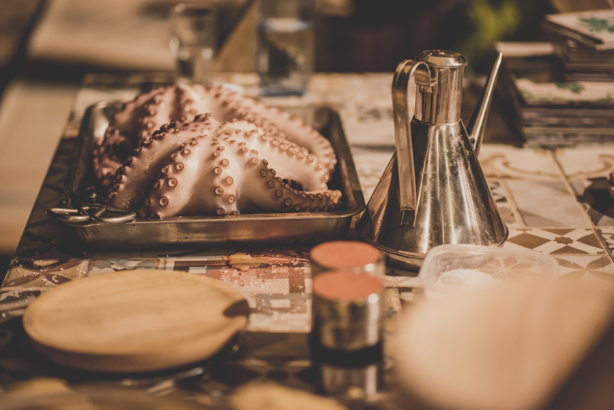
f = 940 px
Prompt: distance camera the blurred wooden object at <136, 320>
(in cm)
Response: 83.0

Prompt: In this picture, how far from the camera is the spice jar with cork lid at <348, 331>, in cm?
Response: 75.8

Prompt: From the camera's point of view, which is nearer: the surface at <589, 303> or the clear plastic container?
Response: surface at <589, 303>

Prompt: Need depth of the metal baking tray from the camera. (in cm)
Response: 95.3

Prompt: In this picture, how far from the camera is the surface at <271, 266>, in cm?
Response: 96.2

